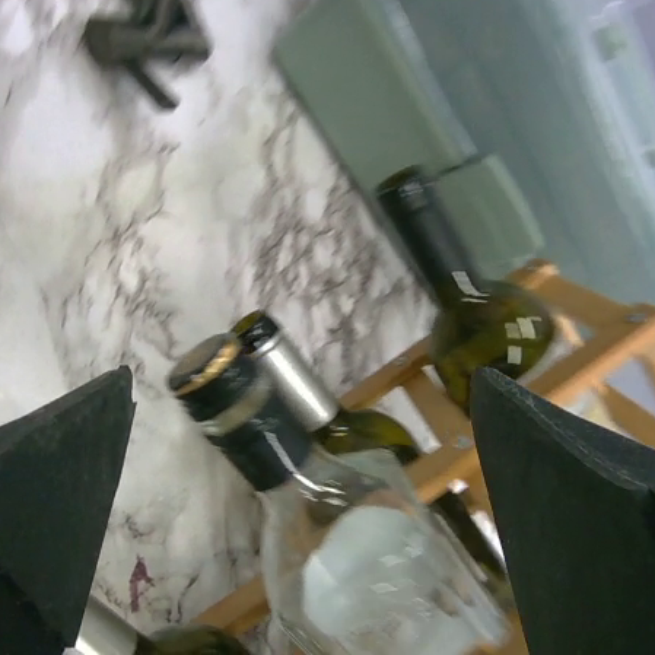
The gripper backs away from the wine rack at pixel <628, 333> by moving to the left.
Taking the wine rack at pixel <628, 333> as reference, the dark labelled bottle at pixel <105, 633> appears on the left side in the photo.
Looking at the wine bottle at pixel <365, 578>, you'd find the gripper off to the left in this shot.
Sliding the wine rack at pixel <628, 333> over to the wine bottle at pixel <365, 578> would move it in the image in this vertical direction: down.
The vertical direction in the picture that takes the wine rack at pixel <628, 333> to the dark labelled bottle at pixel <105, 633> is down.
